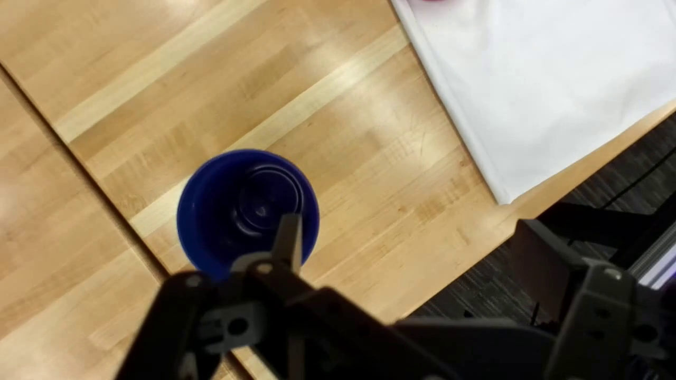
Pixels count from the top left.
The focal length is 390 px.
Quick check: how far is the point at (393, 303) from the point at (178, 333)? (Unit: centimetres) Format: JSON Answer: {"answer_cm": 40.8}
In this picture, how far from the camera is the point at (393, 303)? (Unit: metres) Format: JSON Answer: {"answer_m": 0.467}
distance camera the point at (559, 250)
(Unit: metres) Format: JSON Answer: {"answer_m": 0.131}
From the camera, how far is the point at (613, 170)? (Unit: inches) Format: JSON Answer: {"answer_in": 63.6}
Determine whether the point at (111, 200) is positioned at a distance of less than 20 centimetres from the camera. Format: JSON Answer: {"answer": false}
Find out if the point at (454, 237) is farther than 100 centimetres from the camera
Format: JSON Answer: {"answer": false}
